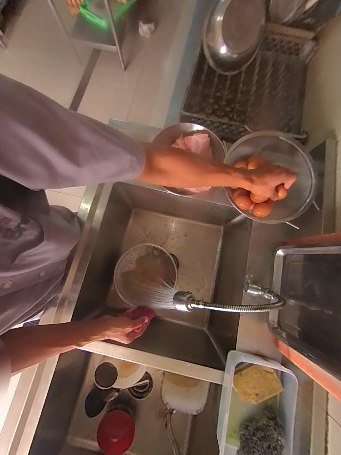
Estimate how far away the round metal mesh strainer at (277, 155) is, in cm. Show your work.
Endpoints: (224, 189), (316, 189)
Physical span ~ 28.7 cm
Apparent span = 316 - 224 = 92 px
Focal length ~ 170 px
Depth = focal length * physical span / apparent span = 170 * 28.7 / 92 = 53.0 cm
